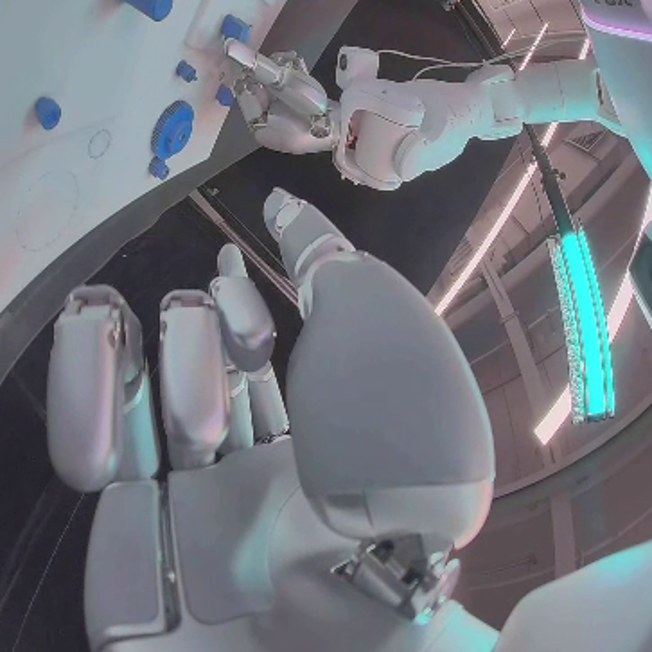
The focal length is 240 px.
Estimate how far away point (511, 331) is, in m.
1.727
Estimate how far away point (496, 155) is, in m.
1.016
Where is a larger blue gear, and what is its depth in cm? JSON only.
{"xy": [171, 135], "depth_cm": 22.8}
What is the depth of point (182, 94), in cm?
21.9
